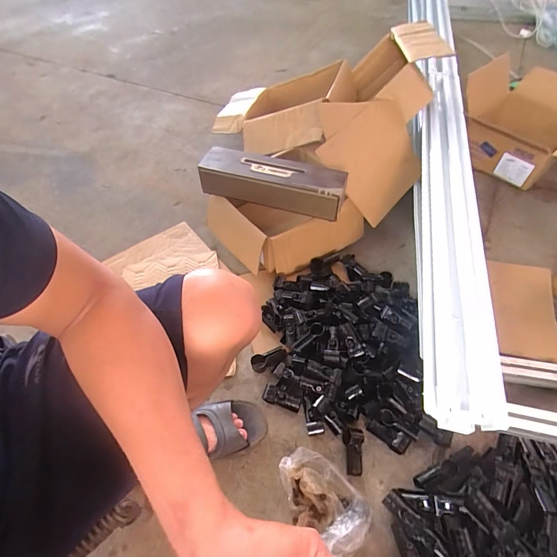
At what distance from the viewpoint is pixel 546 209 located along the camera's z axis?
1.20 metres

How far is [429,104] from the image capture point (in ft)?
3.69

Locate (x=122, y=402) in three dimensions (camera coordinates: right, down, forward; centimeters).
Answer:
(-13.8, 11.0, 31.1)

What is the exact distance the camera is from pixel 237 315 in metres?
0.40

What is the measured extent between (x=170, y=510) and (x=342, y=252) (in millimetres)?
815

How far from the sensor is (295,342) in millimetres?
787

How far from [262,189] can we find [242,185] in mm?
57

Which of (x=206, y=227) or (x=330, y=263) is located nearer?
(x=330, y=263)

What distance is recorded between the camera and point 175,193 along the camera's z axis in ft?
4.08

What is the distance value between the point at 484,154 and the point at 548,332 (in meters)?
0.68

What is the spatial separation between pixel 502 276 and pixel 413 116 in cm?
55.3

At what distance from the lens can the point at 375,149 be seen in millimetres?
1024

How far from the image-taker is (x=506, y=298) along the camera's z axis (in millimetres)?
946

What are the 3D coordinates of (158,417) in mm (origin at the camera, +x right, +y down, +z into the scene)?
(-104, 120, 303)

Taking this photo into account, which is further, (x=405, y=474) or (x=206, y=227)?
(x=206, y=227)

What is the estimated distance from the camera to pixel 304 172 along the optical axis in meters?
0.91

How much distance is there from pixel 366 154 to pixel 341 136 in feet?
0.37

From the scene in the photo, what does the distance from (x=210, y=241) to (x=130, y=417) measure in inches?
31.12

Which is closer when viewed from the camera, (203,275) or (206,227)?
(203,275)

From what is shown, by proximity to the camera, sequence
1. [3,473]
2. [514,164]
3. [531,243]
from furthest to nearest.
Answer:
[514,164], [531,243], [3,473]

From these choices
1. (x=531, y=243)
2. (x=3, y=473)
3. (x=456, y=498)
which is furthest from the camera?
(x=531, y=243)

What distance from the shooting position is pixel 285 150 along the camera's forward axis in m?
1.16

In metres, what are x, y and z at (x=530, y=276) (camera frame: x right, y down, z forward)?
(0.676, -0.006, 0.950)
